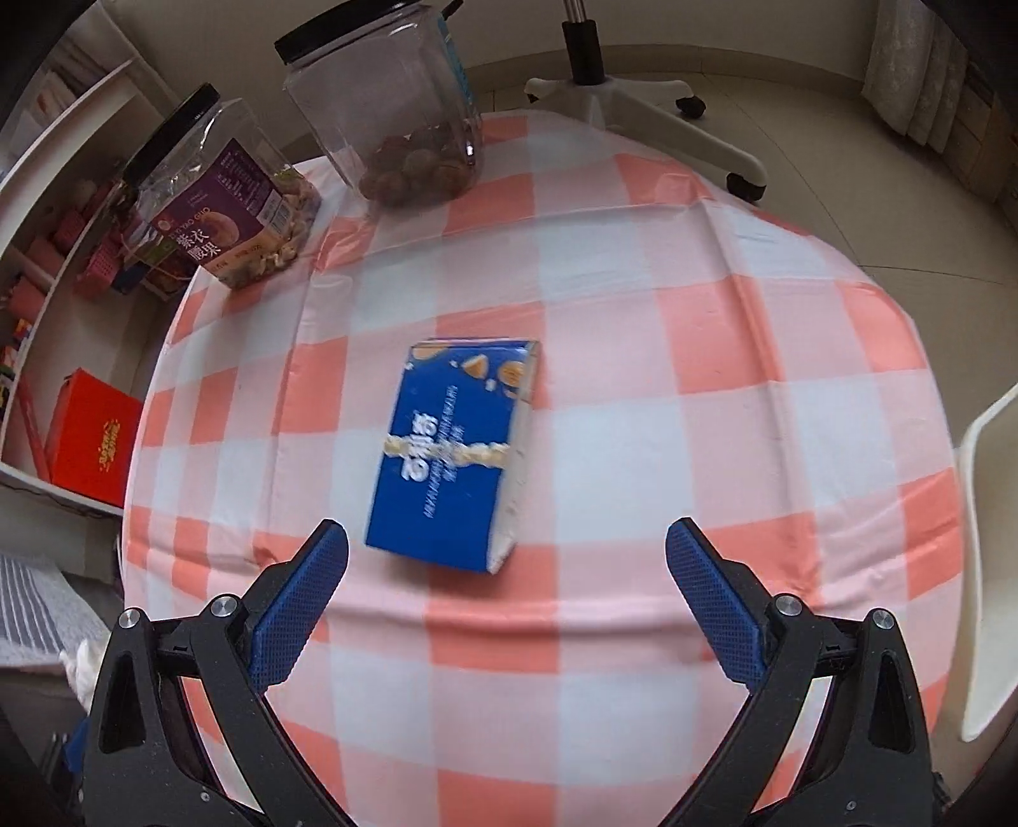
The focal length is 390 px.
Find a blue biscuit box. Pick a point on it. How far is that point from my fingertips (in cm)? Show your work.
Where the fingertips would meet: at (512, 523), depth ~ 12.9 cm
Blue biscuit box: at (450, 475), depth ~ 14.8 cm
Forward = object depth - fingertip depth = 14.8 - 12.9 = 1.9 cm
Right of the fingertips ~ -2.3 cm
Down from the fingertips ~ -1.4 cm
Total distance = sqrt(forward**2 + right**2 + down**2) = sqrt(1.9**2 + (-2.3)**2 + (-1.4)**2) = 3.3 cm
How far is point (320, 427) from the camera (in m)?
0.19
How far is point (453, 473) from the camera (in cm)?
14.8
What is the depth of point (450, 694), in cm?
13.4
